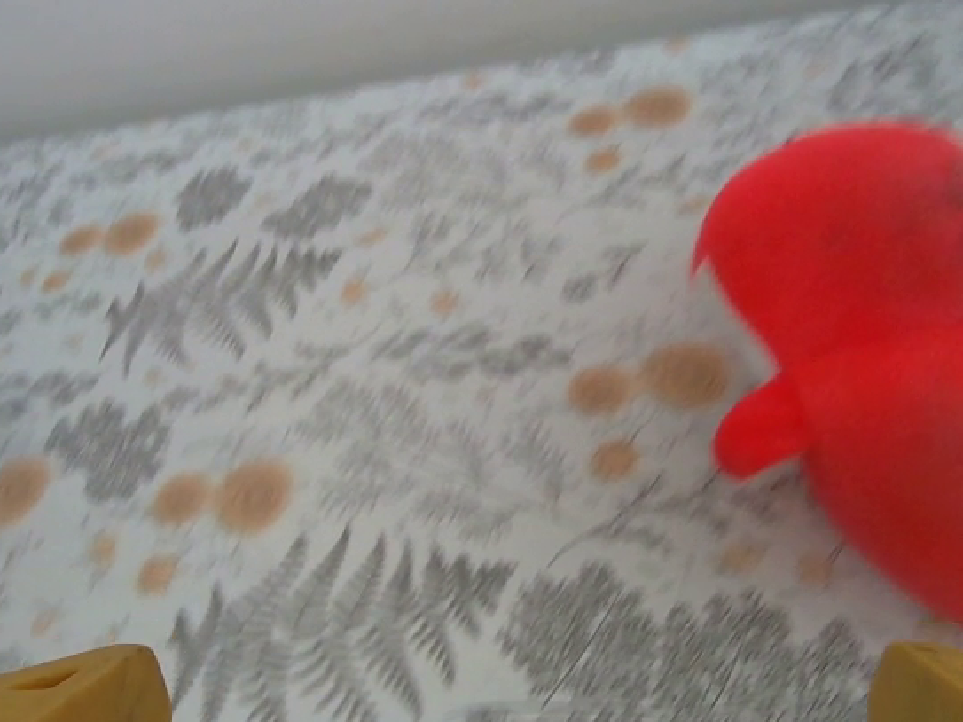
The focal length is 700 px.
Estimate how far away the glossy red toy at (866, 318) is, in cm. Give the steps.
True span ≈ 17.3 cm
Opposite edges: (835, 128), (912, 595)
Apparent span = sqrt((912 - 835)^2 + (595 - 128)^2) = 473 px
Depth = focal length * true span / apparent span = 700 * 17.3 / 473 = 25.6 cm
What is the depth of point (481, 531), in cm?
30.9
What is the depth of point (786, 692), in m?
0.25
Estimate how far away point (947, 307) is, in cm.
23.1
